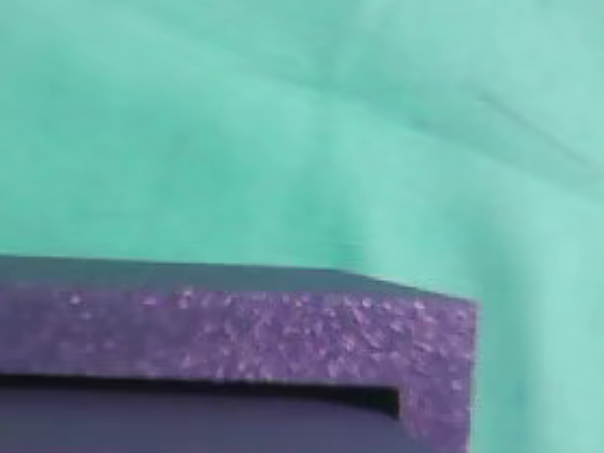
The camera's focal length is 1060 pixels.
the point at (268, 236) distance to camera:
8.6 in.
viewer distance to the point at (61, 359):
4.3 in.
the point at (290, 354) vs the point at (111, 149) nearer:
The point at (290, 354).
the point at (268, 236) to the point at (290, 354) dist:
4.1 in.
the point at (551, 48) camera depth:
8.9 in.
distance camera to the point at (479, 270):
8.8 in.
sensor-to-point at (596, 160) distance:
8.9 in.
